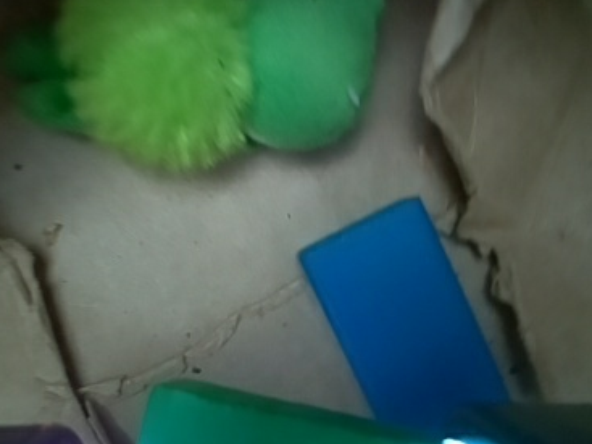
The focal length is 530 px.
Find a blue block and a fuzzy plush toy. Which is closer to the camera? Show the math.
Blue block: at (384, 281), depth ≈ 11.8 cm
Fuzzy plush toy: at (176, 58), depth ≈ 9.4 cm
Comparison: 9.4 < 11.8
Closer: fuzzy plush toy
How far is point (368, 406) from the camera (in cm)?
12.3
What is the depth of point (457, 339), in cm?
11.9
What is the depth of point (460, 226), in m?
0.125
